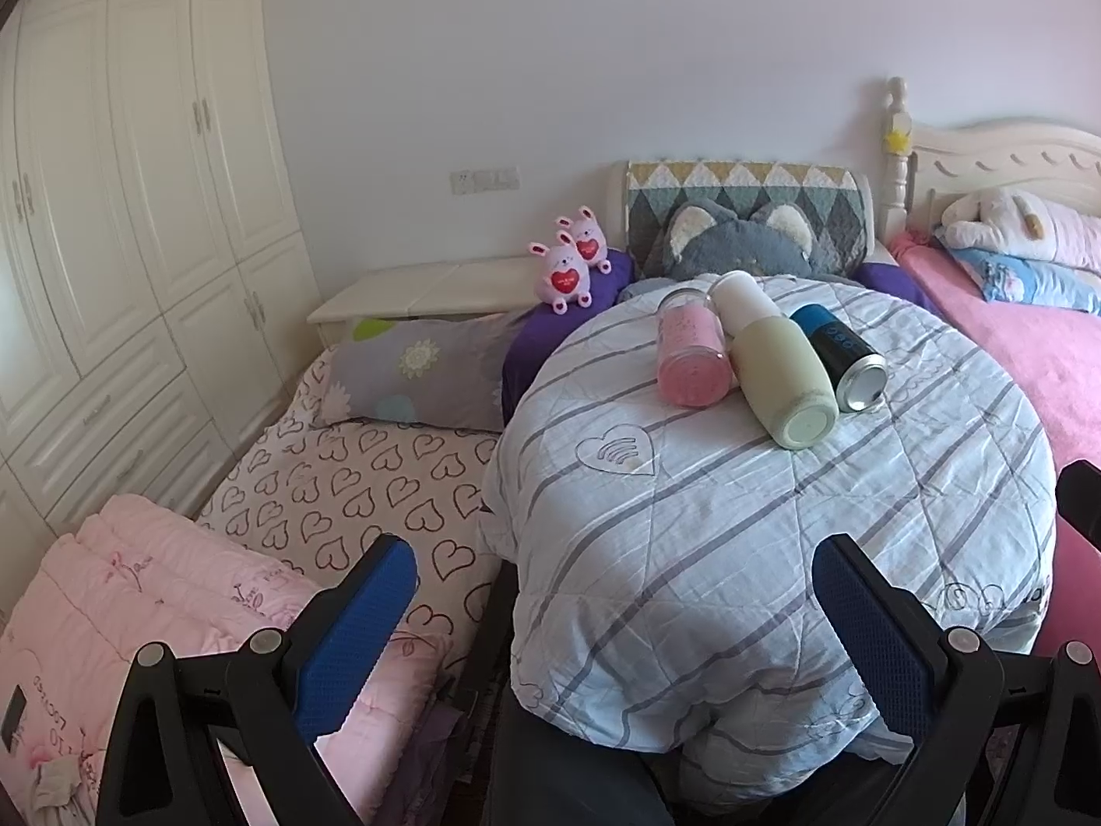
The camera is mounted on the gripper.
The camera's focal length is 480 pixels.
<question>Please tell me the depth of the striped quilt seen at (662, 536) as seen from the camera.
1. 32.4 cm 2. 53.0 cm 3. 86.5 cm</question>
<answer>1</answer>
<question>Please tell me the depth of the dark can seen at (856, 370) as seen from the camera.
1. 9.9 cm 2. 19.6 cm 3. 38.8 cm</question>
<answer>3</answer>
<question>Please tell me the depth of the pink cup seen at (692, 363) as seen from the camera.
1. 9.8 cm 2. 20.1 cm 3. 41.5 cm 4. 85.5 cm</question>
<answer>3</answer>
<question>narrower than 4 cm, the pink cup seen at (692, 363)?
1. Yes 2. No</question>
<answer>2</answer>
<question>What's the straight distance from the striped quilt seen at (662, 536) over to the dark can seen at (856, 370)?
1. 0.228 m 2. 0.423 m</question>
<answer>1</answer>
